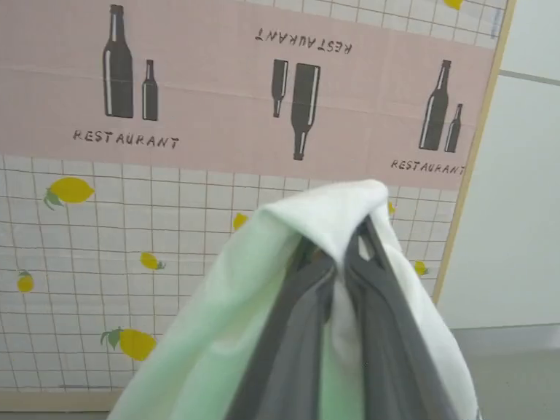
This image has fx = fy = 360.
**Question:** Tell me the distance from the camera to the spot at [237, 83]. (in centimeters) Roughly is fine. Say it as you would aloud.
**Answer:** Sixty-five centimetres

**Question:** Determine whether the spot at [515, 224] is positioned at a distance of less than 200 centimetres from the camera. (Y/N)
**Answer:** Y

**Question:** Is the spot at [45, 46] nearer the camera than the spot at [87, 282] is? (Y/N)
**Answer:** Y

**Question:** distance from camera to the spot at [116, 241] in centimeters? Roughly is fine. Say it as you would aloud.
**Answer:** Seventy-five centimetres

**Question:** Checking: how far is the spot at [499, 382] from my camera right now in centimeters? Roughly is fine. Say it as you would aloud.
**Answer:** One hundred four centimetres

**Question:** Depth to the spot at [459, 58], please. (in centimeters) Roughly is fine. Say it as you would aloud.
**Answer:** Sixty-six centimetres

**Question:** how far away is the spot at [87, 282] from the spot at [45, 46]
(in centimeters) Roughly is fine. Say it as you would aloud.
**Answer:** Forty-five centimetres

